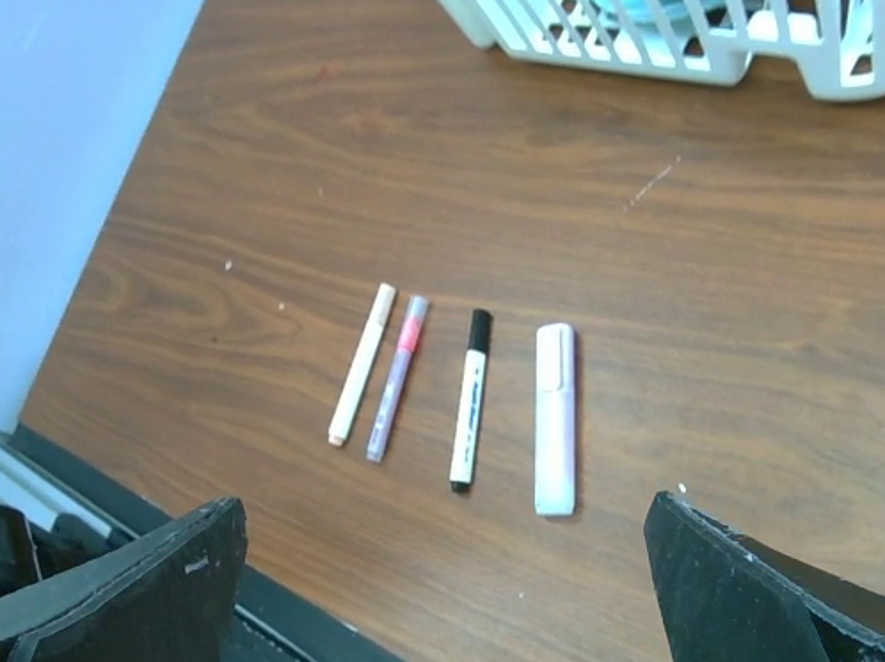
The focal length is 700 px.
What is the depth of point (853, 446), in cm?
34.7
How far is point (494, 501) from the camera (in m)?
0.44
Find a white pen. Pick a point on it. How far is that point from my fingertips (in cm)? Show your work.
Where the fingertips would meet: pixel (442, 512), depth ≈ 14.9 cm
White pen: pixel (377, 318), depth ≈ 50.9 cm
Ahead = object depth − fingertip depth = 50.9 − 14.9 = 36.0 cm
Right of the fingertips ≈ -5.1 cm
Down from the fingertips ≈ -9.8 cm
Distance = √(ahead² + right² + down²) = √(36.0² + (-5.1)² + (-9.8)²) = 37.7 cm
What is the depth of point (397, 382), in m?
0.48
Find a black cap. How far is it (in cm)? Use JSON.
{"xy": [480, 318], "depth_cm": 46.7}
